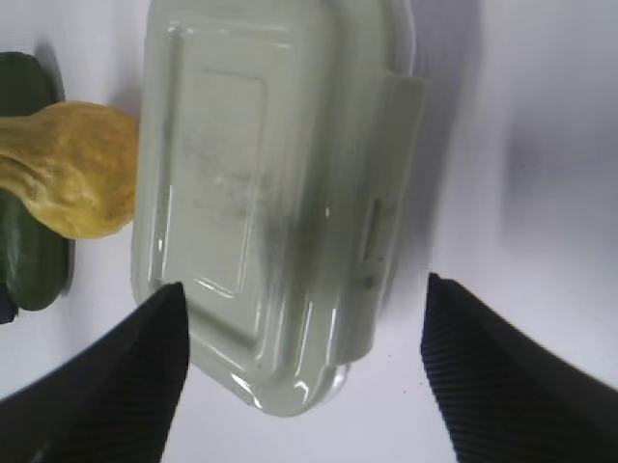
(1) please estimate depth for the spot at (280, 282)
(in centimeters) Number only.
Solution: 14.3
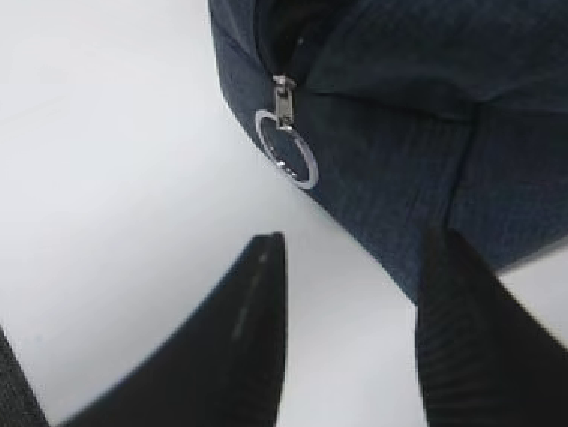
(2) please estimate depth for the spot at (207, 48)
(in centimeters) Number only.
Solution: 35.0
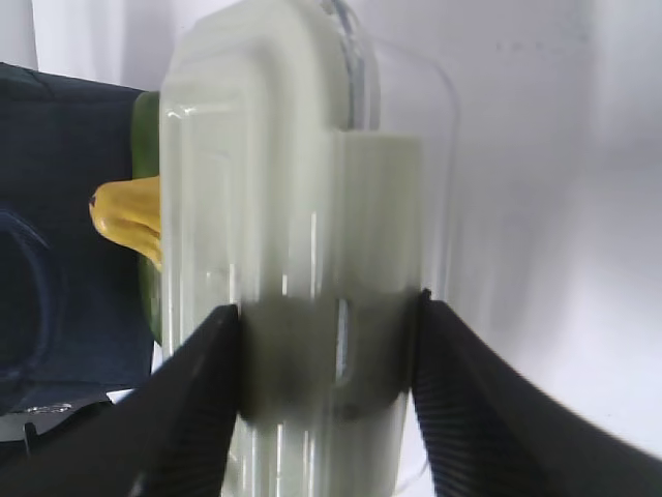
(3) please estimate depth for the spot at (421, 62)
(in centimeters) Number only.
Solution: 18.4
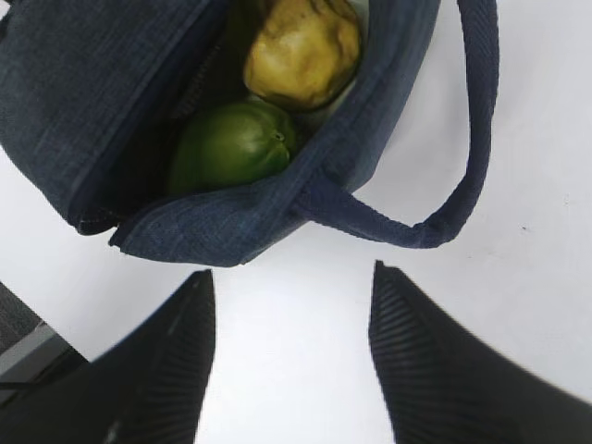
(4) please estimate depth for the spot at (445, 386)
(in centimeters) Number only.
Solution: 7.1
